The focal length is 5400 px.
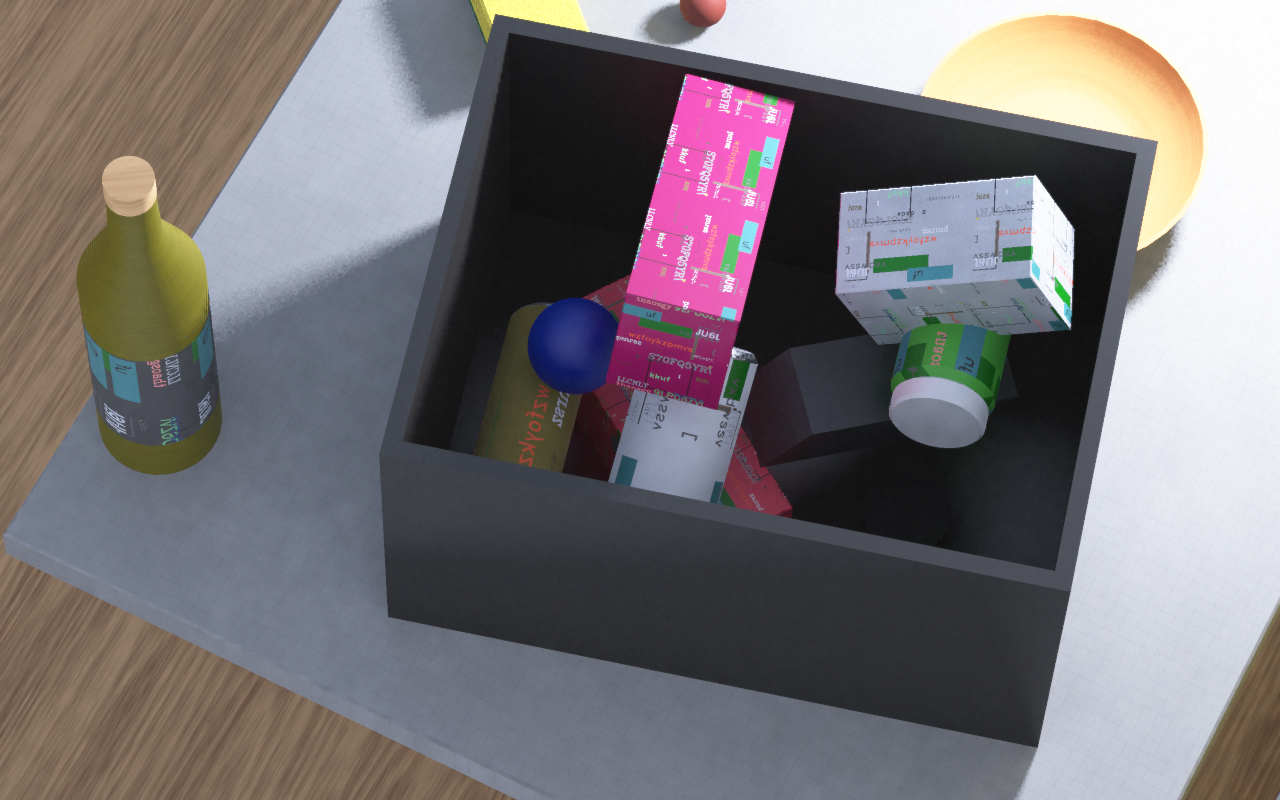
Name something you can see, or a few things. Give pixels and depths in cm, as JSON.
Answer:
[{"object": "ball", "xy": [572, 345], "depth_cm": 315.8}, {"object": "bottle", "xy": [148, 330], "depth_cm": 314.6}]

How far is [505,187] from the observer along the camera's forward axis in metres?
3.347

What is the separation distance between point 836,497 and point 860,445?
0.067 metres

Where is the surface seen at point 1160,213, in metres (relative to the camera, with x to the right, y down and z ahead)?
(0.326, -0.117, 3.385)

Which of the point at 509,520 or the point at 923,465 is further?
the point at 923,465

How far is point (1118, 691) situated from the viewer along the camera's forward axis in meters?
3.258

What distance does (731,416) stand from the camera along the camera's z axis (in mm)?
3166

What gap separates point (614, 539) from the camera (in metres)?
3.109

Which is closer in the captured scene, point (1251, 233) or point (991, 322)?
point (991, 322)

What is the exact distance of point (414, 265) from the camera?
11.097ft

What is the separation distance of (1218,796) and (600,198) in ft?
2.809

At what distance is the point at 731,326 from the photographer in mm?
3069

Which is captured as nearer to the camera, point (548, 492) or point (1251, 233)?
point (548, 492)

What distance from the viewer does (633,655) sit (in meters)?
3.245

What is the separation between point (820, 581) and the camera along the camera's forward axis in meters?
3.101

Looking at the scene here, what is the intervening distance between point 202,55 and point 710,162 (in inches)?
45.49

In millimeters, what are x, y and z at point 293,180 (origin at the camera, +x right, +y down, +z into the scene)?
(-219, -138, 3409)

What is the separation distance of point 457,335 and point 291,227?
0.195m
